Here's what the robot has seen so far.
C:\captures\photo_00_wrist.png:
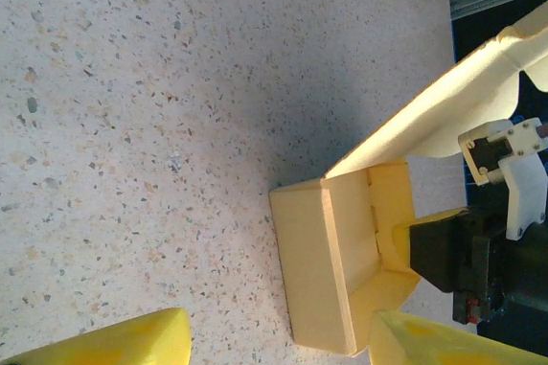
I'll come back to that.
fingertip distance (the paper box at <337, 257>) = 5 inches
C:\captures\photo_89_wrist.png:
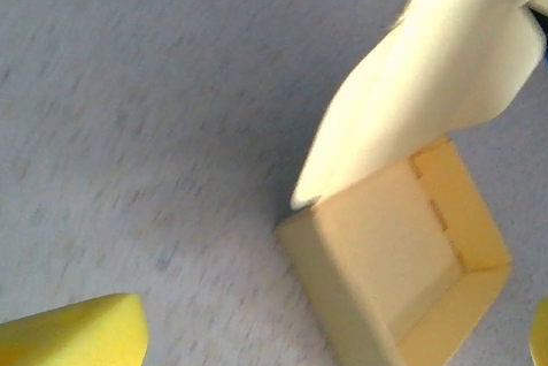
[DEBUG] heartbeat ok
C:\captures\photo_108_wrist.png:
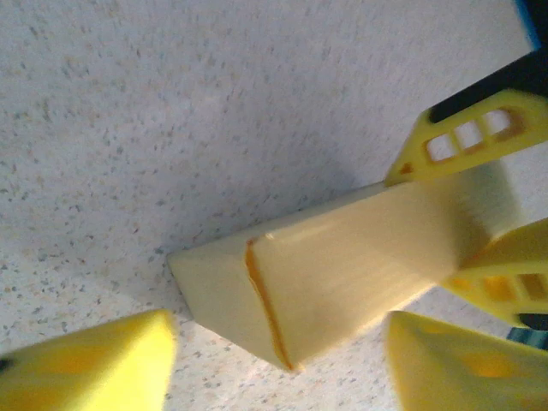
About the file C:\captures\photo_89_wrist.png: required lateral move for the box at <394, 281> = right
